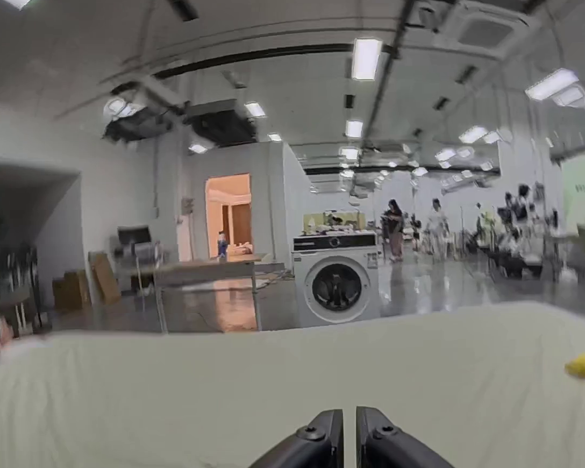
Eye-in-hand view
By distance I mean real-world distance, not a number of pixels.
how far apart the point at [301, 211] and the point at [352, 261]

20.2 feet

Which of the point at [95, 289] or the point at [376, 148] is the shorter distance from the camera?

the point at [95, 289]

Tell me the distance between the camera and the point at [180, 278].

6.6 feet

Quick one: depth of the point at [301, 211]?

26.7 feet

I wonder if the point at [352, 261] is further away from the camera than the point at [463, 158].

nope

Give me the direct distance from the point at [238, 194] to the point at [376, 148].

11.9 feet

